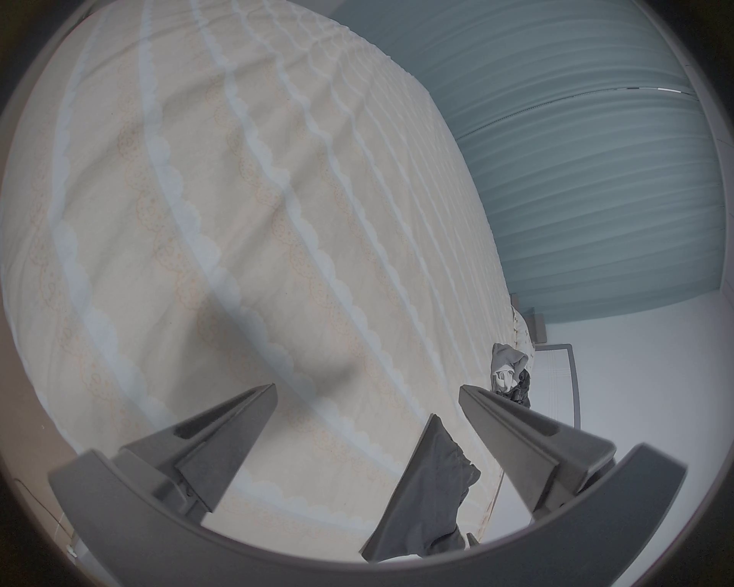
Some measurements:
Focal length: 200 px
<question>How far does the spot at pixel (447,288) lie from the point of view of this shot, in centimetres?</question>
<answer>34.4 centimeters.</answer>
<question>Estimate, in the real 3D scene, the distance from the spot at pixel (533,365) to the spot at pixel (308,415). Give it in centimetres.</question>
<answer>173.8 centimeters.</answer>
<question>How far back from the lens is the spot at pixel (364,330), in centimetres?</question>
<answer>18.4 centimeters.</answer>
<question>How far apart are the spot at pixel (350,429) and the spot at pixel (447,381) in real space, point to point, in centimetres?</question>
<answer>21.0 centimeters.</answer>
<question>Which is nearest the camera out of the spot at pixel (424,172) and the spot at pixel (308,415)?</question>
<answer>The spot at pixel (308,415).</answer>
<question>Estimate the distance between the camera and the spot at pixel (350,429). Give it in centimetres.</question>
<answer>15.4 centimeters.</answer>
